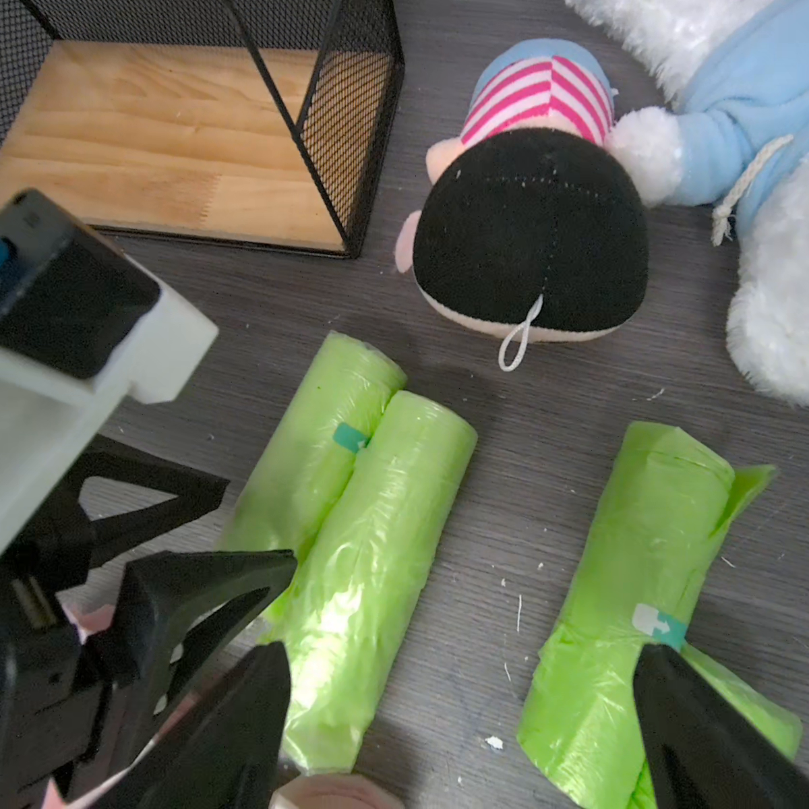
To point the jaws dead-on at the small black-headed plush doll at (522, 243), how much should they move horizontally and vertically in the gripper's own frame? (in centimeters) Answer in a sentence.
To line the gripper up with the small black-headed plush doll at (522, 243) in its own frame, it should move 2.1 centimeters to the right and 6.1 centimeters up.
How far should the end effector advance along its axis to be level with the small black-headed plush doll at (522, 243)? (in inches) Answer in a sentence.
The remaining forward travel before the fingers are even with the small black-headed plush doll at (522, 243) is 5.4 inches.
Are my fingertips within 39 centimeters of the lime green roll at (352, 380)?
Yes
